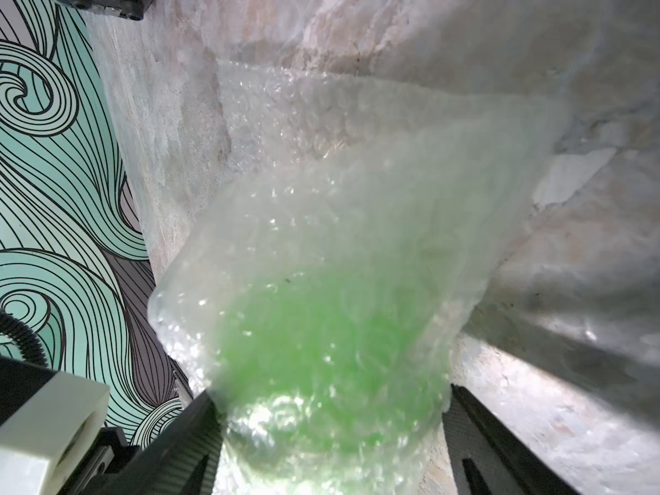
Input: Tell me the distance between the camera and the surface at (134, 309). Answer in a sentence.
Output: Looking through the camera, the surface at (134, 309) is about 55.6 centimetres away.
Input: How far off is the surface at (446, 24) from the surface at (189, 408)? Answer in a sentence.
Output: A string stretched from the surface at (189, 408) to the surface at (446, 24) would measure 13.4 centimetres.
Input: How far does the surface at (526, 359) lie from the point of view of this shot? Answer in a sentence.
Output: Seen from the camera, the surface at (526, 359) lies at a depth of 9.4 centimetres.
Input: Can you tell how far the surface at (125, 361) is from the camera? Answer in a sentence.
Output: From where the picture was taken, the surface at (125, 361) is about 56.9 centimetres away.
